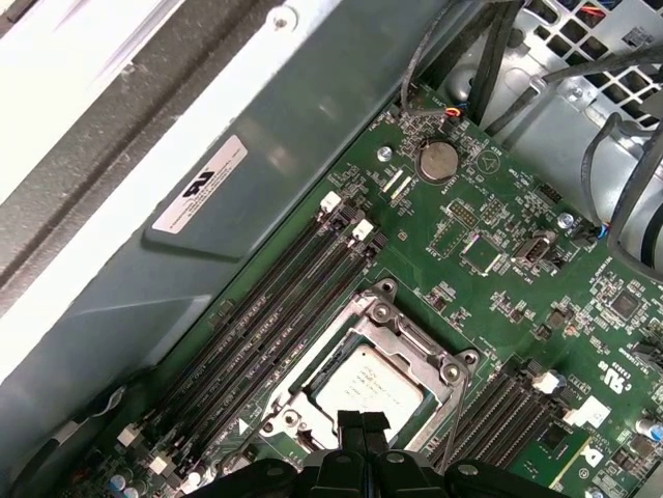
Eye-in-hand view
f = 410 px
The estimated depth of point (173, 471) from the camera is 192 millimeters.
Point (287, 245) appears at a camera distance of 212 millimeters.
The depth of point (22, 340) is 64 millimeters.
How much farther point (503, 336) is than point (250, 144) from the camera: 100 millimeters.
Seen from the camera, point (278, 342) lies at a depth of 209 millimeters.
